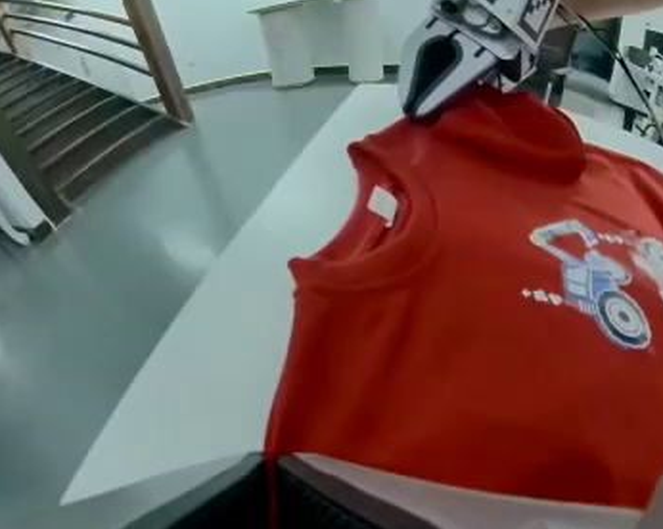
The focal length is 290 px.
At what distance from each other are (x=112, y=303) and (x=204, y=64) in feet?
11.12

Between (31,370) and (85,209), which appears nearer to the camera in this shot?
(31,370)

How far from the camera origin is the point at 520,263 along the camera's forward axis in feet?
0.55

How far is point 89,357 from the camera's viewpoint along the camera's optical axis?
0.71m

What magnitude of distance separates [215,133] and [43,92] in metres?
1.90

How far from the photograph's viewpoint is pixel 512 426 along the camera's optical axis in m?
0.12

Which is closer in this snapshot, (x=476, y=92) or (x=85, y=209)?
(x=476, y=92)

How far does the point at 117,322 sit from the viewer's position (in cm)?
81.0

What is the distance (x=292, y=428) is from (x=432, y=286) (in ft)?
0.33

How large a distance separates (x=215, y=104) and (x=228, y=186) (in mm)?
1800

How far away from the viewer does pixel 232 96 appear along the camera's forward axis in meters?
2.69

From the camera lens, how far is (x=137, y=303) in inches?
34.13

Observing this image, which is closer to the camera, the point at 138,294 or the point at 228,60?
the point at 138,294

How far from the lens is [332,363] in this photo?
0.13 m

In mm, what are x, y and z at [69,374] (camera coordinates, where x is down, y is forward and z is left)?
(335, 657, 844)

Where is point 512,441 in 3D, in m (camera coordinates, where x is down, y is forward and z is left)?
(0.076, 0.112, -0.087)

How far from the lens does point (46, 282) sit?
3.213 ft

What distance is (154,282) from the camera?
0.94 meters

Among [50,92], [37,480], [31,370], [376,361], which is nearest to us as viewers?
[376,361]

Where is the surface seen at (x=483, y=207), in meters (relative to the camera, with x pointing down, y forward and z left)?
(-0.040, 0.195, -0.103)

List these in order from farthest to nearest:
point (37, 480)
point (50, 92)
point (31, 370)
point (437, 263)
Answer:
point (50, 92) → point (31, 370) → point (37, 480) → point (437, 263)

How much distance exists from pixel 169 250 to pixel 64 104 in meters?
2.27

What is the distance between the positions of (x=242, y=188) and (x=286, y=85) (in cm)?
187.9
